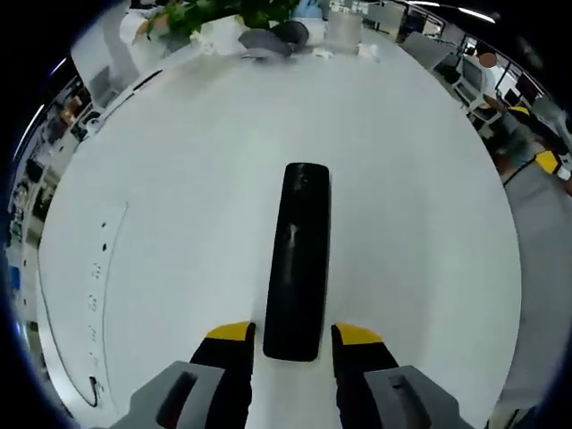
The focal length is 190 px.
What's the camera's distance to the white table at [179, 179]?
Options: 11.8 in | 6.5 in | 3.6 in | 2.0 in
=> 6.5 in
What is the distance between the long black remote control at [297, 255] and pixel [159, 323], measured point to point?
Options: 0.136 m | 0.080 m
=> 0.136 m
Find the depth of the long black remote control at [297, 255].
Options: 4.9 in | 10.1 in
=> 4.9 in
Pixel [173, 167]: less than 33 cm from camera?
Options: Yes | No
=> Yes
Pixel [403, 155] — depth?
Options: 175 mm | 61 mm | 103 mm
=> 175 mm
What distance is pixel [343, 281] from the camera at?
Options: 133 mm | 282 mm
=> 133 mm
